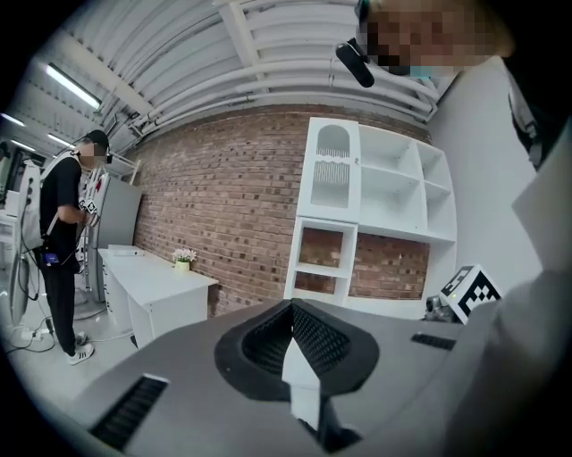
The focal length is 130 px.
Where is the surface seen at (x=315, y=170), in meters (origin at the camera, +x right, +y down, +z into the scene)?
(0.133, -0.296, 0.637)

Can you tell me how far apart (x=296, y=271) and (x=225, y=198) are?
2.698ft

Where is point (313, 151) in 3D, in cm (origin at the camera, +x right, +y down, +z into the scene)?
(13.1, -41.1, 64.9)

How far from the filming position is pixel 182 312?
59.9 cm

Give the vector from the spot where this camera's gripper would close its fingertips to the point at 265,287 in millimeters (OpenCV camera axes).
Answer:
(-170, 371, 800)

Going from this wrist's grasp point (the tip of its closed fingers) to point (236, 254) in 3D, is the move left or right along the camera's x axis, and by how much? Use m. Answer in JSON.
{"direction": "left", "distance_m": 0.401}

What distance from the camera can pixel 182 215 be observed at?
1.092 metres

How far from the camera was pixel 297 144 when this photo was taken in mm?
1008

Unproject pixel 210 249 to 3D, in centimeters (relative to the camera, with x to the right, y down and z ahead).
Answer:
(-63.8, 17.0, 100.5)

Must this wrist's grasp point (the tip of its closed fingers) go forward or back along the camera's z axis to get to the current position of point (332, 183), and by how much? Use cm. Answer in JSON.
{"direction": "forward", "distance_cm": 50.6}

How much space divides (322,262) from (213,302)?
93.3cm

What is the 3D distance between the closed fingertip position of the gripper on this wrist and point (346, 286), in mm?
566

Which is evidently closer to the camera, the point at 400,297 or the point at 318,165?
the point at 318,165

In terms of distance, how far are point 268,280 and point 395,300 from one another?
892mm

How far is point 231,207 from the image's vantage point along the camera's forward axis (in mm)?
1019

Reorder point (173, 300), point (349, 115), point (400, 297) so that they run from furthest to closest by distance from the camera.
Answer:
point (349, 115)
point (400, 297)
point (173, 300)

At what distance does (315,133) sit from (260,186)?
0.549 meters

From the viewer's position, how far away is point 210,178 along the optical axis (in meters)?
1.089

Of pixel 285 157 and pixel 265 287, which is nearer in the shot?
pixel 265 287

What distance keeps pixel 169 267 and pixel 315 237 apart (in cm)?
123.9

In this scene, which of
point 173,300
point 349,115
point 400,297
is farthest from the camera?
point 349,115

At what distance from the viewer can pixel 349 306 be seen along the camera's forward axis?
734 mm

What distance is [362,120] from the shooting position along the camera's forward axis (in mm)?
958

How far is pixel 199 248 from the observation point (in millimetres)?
1021

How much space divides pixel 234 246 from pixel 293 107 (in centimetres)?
143.1

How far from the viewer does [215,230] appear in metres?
1.017

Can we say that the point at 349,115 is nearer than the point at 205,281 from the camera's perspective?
No
